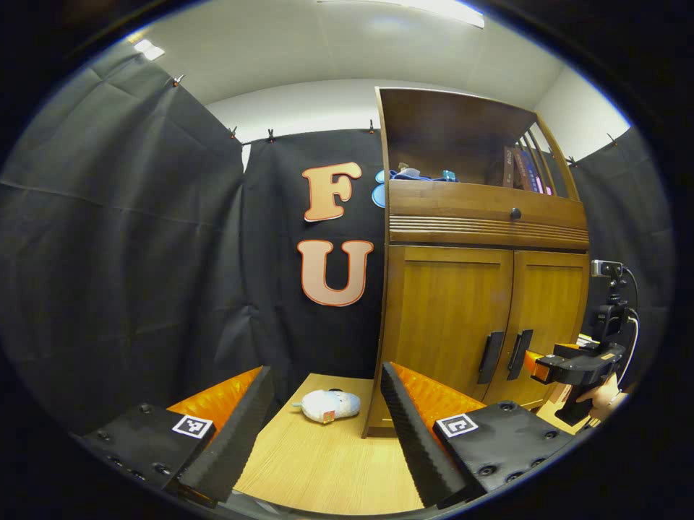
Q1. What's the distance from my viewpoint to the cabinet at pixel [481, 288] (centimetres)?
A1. 41.7 centimetres

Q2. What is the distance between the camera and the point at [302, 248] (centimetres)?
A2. 115.8 centimetres

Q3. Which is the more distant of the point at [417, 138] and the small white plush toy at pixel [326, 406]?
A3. the point at [417, 138]

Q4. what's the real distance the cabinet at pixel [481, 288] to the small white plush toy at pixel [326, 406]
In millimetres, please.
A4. 634 millimetres

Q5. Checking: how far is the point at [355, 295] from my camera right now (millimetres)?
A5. 1127 millimetres

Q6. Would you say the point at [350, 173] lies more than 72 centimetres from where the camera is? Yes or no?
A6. yes

